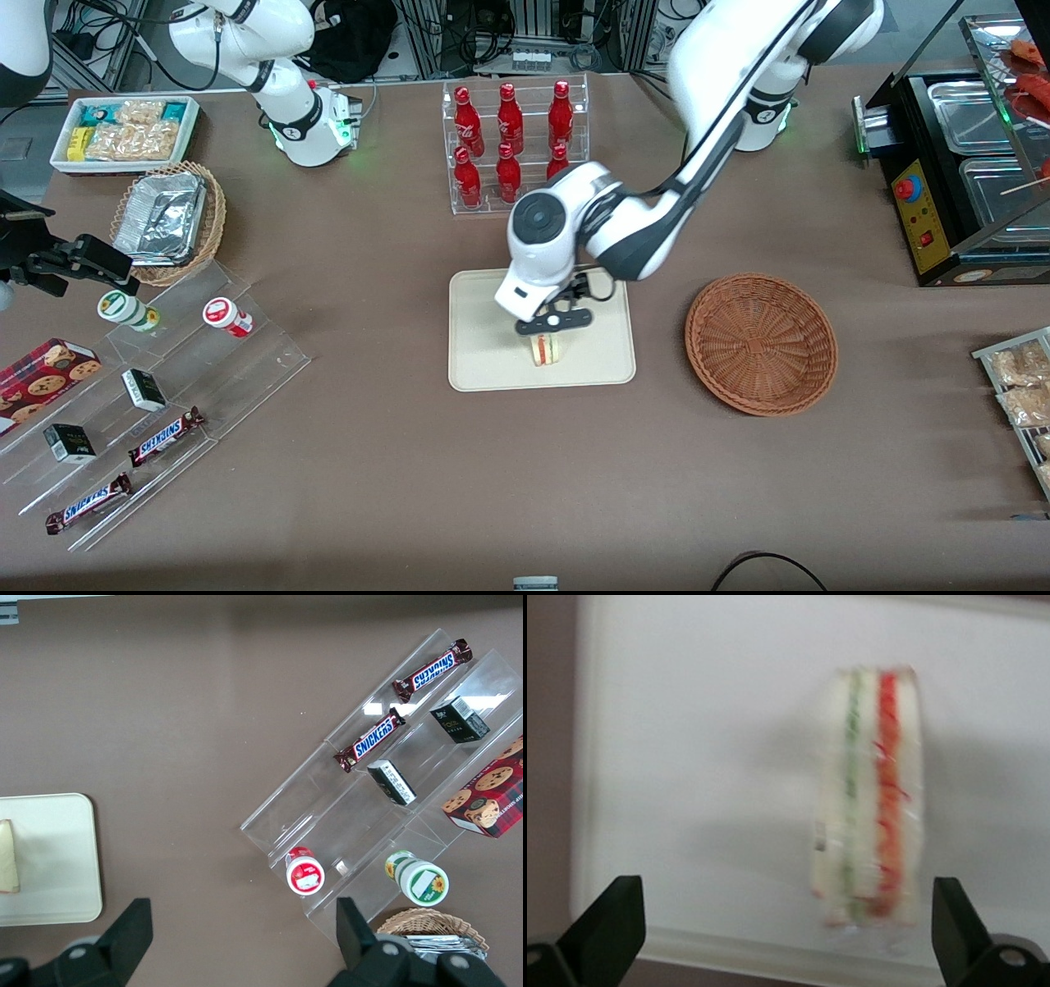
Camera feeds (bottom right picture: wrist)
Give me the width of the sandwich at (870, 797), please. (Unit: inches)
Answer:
2.5 in
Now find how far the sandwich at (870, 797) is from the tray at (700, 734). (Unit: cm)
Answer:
11.5 cm
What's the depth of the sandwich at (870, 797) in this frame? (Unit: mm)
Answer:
286 mm
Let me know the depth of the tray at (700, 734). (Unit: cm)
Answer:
31.2 cm
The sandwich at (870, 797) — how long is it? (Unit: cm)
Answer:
15.4 cm
